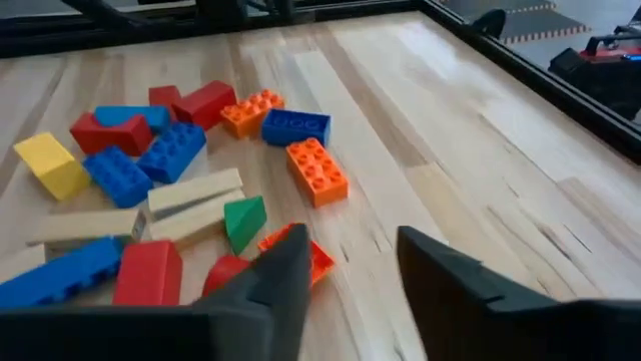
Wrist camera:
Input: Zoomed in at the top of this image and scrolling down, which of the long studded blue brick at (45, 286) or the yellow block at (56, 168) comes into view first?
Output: the yellow block
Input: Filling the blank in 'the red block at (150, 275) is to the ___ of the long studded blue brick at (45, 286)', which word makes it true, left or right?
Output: right
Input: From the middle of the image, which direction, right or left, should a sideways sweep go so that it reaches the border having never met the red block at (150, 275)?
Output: right
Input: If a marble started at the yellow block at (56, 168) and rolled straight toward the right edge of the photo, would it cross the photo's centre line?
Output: yes
